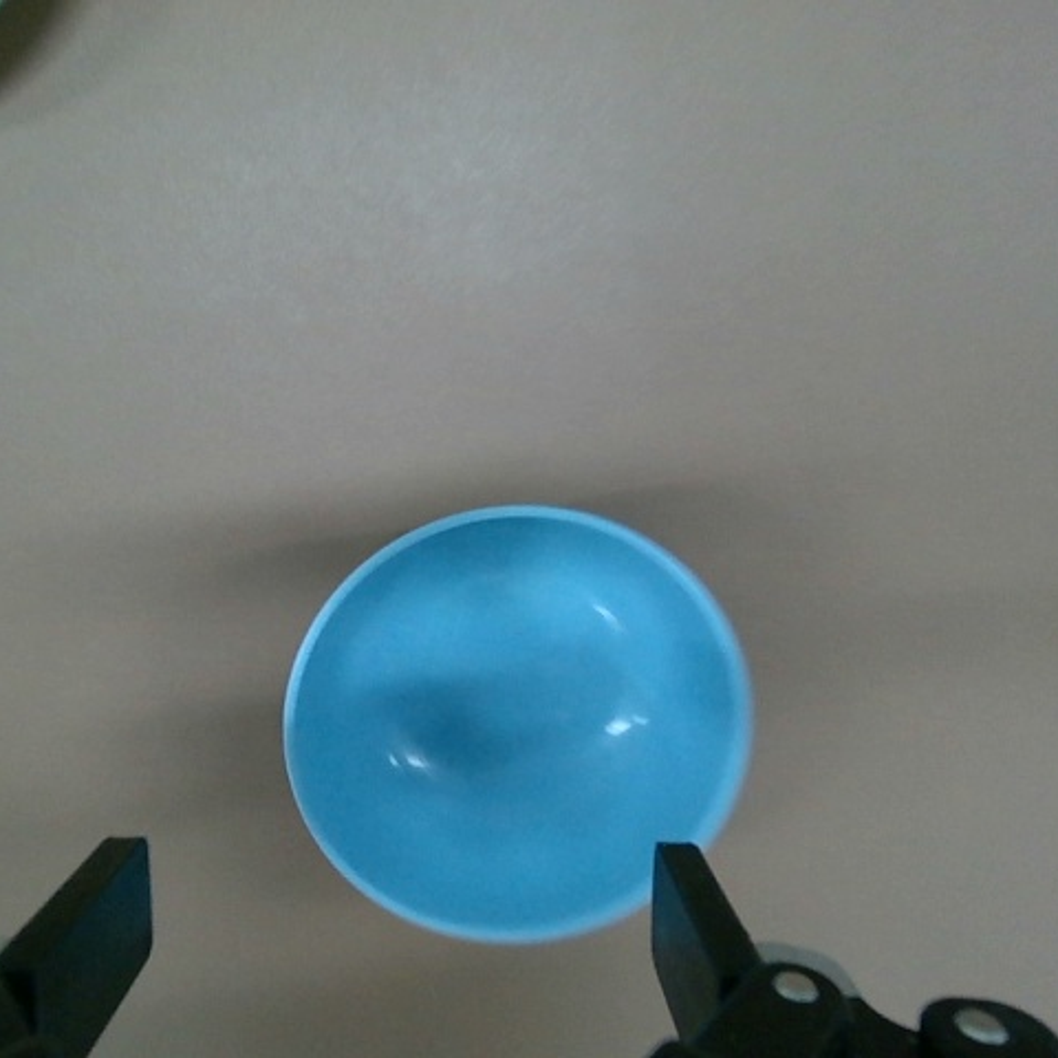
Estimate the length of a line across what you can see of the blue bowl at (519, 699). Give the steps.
Physical span: about 13.7 cm
Opposite edges: (355, 883), (676, 562)
Apparent span = sqrt((676 - 355)^2 + (883 - 562)^2) = 454 px
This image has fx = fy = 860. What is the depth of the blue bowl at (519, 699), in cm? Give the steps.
Distance from the camera = focal length * physical span / apparent span = 860 * 13.7 / 454 = 26.0 cm
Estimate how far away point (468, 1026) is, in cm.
32.8
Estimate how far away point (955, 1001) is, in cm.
10.2
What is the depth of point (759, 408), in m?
0.280
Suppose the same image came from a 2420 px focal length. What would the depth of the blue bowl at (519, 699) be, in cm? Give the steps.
Distance from the camera = focal length * physical span / apparent span = 2420 * 13.7 / 454 = 73.0 cm
